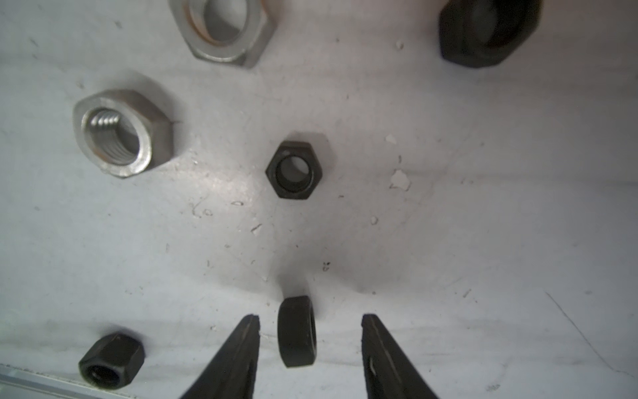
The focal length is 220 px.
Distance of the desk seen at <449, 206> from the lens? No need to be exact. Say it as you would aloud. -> Nine centimetres
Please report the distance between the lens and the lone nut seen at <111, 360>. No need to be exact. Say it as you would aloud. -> Eleven centimetres
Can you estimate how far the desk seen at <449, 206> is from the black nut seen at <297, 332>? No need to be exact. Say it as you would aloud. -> Eight centimetres
